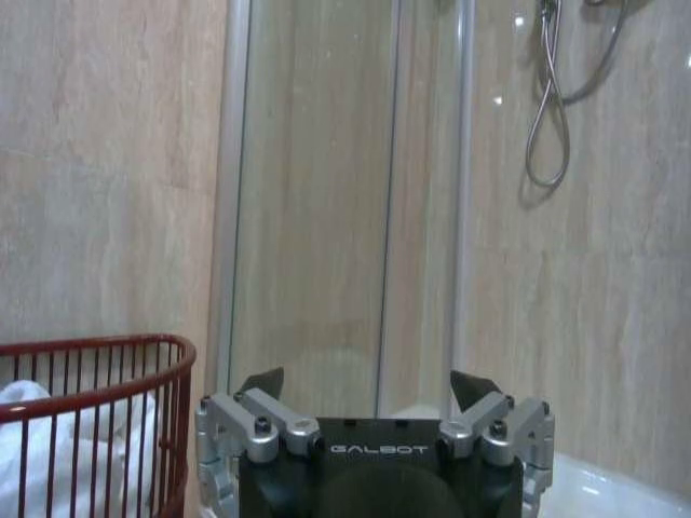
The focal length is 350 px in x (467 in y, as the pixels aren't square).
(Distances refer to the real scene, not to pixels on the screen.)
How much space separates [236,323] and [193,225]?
0.526ft

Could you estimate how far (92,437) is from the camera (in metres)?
0.375

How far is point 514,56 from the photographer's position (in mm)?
1161

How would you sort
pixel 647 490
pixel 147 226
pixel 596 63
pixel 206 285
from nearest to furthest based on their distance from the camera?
1. pixel 147 226
2. pixel 206 285
3. pixel 647 490
4. pixel 596 63

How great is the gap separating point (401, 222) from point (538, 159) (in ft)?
1.496

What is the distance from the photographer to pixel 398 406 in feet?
3.825

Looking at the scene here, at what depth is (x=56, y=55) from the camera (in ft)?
1.634

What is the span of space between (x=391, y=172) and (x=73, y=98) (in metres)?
0.476

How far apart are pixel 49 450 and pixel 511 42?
137.2cm

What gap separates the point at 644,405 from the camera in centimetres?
90.5

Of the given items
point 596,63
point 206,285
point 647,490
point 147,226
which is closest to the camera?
point 147,226

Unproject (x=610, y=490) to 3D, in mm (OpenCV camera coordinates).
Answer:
(678, 439, 898)

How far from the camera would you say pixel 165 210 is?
24.15 inches

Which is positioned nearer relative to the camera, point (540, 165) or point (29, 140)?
point (29, 140)

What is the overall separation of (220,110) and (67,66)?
0.238 meters

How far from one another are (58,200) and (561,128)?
123.4 cm

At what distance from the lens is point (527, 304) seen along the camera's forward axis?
42.98 inches

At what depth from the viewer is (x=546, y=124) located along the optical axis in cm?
109.0

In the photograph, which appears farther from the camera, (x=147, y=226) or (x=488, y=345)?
(x=488, y=345)

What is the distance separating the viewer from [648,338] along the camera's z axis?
2.988 feet

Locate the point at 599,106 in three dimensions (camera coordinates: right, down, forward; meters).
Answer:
(0.732, -0.344, 1.012)

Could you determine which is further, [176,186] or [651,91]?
[651,91]

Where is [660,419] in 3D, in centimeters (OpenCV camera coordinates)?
(79.3, 29.6, 88.4)
